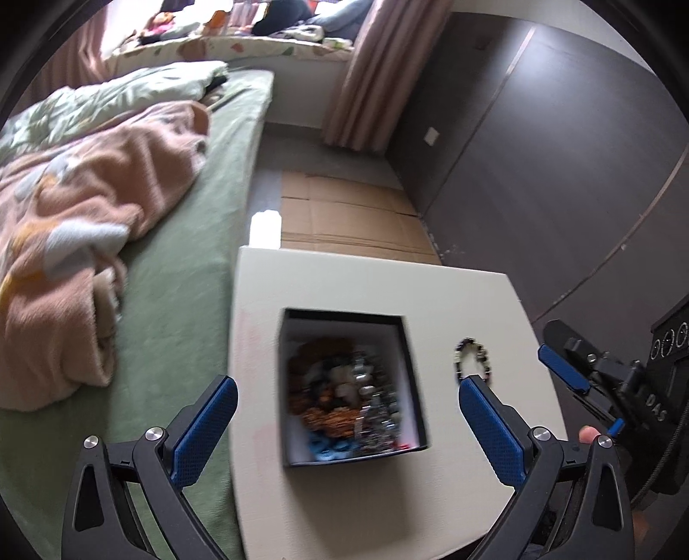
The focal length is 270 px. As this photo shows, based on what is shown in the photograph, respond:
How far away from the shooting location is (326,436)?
0.18 metres

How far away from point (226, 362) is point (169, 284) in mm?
105

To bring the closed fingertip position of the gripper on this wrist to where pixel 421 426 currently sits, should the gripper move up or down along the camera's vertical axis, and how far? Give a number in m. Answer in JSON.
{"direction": "down", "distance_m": 0.060}

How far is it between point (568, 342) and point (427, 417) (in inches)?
6.46

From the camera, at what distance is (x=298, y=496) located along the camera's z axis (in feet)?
0.54

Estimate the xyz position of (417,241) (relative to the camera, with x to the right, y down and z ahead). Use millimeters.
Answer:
(320, -261, 1136)

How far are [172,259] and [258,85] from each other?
2.987 ft

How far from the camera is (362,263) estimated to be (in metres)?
0.33

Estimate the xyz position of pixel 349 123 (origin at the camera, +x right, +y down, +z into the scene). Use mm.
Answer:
(21, -985, 1253)

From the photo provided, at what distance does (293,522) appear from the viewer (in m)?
0.15

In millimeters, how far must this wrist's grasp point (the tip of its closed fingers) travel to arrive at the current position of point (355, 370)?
80

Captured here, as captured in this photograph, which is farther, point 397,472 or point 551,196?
point 551,196

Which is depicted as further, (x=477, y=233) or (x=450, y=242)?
(x=450, y=242)

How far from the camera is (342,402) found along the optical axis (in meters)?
0.20

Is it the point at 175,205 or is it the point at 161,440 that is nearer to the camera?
the point at 161,440

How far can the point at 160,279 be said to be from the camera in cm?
22.9

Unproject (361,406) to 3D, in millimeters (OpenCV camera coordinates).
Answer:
(13, 90, 211)

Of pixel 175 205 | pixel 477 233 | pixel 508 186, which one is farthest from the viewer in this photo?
pixel 477 233

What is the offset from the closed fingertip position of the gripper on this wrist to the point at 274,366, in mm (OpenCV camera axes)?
(-62, 24, 92)

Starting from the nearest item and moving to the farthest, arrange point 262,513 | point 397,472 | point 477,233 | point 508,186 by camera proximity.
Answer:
point 262,513
point 397,472
point 508,186
point 477,233

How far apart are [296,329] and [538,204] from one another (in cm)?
81.6

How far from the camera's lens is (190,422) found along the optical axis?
71 mm

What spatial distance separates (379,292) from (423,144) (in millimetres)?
1237

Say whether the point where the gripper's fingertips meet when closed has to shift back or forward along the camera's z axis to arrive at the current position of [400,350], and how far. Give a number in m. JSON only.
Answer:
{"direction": "forward", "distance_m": 0.086}

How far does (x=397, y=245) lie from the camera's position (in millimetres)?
1073

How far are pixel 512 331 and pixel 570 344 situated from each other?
0.874 feet

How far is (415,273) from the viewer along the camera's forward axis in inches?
13.70
